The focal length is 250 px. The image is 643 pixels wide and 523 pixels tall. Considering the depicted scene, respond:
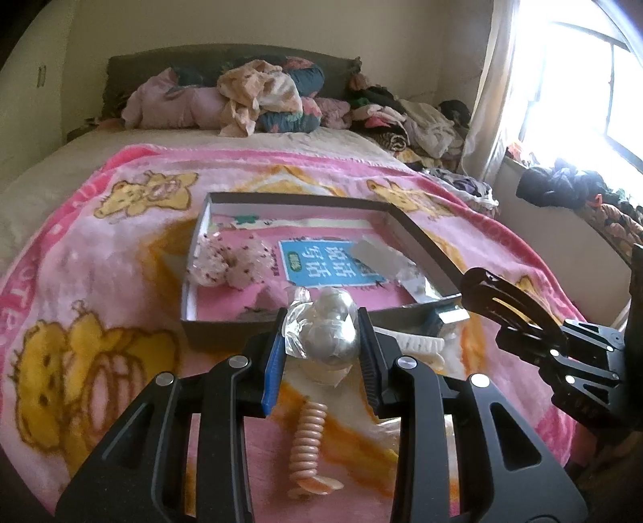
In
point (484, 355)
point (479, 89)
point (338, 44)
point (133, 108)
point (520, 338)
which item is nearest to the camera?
point (520, 338)

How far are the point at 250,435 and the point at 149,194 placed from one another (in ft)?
1.373

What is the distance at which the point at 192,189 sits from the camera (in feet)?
1.289

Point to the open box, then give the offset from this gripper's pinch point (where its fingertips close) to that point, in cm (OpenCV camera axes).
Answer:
(225,334), offset (-6.9, 2.3, 3.4)

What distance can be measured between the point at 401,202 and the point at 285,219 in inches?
11.26

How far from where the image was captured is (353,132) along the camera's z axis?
143.6 centimetres

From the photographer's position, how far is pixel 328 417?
0.150 metres

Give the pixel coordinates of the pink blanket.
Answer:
(101, 282)

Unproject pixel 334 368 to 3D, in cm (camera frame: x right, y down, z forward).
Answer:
(0.6, 4.7, 9.7)

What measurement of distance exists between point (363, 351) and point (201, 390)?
0.063m

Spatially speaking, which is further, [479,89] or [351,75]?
[351,75]

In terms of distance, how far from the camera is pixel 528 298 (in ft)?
0.401

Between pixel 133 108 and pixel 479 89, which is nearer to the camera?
pixel 133 108

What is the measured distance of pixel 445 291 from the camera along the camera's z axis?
287 millimetres

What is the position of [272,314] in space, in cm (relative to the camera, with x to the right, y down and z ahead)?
(-3.9, 4.7, 19.2)

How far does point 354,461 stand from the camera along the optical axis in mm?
125

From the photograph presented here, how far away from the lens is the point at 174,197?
0.360m

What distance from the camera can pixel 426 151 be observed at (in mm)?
1551

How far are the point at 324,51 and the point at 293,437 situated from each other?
2.377 m
